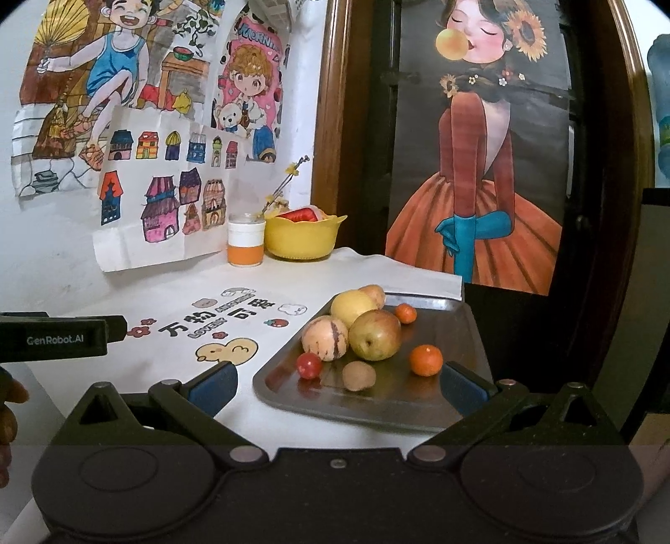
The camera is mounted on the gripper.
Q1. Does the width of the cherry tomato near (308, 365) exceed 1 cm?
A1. Yes.

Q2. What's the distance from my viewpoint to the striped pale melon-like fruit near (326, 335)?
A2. 29.9 cm.

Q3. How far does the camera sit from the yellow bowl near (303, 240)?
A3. 67.1 cm.

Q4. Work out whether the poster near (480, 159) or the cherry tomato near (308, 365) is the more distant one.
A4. The poster.

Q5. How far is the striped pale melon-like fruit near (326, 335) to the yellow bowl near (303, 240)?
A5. 40.5 cm.

